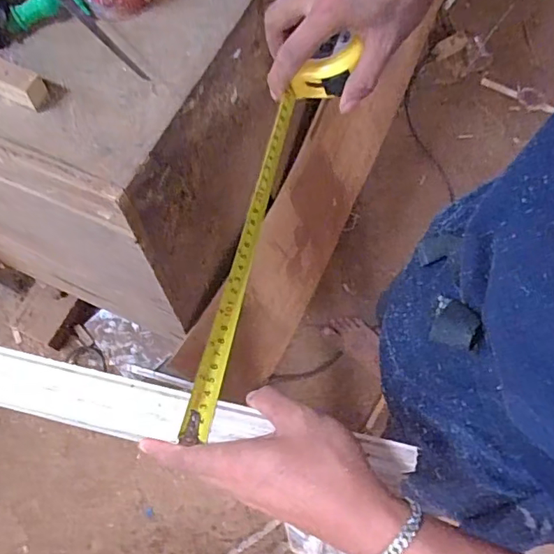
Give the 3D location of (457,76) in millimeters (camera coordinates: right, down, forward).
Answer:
(596, -668, 1765)

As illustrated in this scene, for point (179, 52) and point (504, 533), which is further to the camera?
point (179, 52)

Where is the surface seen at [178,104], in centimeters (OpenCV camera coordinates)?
(-11.7, -20.0, 59.1)

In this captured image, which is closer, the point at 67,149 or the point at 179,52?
the point at 67,149

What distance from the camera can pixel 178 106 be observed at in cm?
58.9

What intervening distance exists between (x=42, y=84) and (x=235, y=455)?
1.594 ft

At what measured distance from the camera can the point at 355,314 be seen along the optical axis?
140.5 centimetres

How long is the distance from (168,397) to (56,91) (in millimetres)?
418

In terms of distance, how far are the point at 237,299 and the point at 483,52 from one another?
1.748m

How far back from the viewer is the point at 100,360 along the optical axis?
130.9 centimetres

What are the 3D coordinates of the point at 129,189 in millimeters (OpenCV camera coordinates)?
(-165, -96, 556)

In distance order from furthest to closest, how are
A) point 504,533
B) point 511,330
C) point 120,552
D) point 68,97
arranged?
point 120,552 → point 68,97 → point 504,533 → point 511,330

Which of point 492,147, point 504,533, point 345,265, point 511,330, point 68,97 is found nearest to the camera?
point 511,330

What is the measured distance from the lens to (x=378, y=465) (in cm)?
35.9

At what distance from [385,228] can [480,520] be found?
114.9 cm

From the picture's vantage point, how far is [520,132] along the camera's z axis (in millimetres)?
1693

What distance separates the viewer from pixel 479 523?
17.59 inches

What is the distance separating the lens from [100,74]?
59.4 cm

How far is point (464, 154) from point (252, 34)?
1124 mm

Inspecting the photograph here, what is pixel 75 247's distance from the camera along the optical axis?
81.0 cm

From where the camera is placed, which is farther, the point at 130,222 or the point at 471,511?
the point at 130,222

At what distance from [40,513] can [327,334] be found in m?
0.833

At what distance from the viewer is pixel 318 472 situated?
0.310 meters
